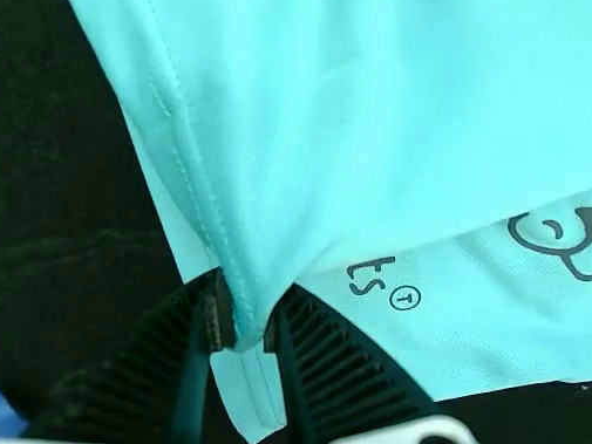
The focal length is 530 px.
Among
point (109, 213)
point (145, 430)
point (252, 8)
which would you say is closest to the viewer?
point (145, 430)

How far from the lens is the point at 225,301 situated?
0.415 ft

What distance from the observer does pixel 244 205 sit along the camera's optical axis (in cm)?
12.9

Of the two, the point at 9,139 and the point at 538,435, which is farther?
the point at 538,435

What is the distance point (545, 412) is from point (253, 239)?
0.539ft

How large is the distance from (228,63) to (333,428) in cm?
8.3

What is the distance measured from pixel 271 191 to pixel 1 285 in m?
0.11

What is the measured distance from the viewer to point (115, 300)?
18.4 centimetres

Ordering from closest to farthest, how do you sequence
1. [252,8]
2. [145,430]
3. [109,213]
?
1. [145,430]
2. [252,8]
3. [109,213]

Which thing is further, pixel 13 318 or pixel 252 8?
pixel 13 318

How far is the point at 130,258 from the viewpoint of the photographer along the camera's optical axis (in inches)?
6.97

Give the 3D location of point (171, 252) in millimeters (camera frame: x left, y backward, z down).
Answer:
(41, -176, 10)

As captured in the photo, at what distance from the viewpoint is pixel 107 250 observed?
17.6cm

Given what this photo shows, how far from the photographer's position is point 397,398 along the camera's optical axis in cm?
9.1

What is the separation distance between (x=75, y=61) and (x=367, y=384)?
0.389 feet

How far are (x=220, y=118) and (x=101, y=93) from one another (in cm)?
4.9

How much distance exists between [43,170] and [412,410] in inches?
5.14

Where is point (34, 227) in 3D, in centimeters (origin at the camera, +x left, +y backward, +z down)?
(8.4, -17.2, 0.2)

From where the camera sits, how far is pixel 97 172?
0.16 meters

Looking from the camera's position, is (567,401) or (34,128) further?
(567,401)

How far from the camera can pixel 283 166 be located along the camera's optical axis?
0.13 meters

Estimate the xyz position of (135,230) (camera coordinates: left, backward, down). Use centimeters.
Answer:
(5.2, -17.3, 0.3)

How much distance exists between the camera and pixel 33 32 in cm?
14.6
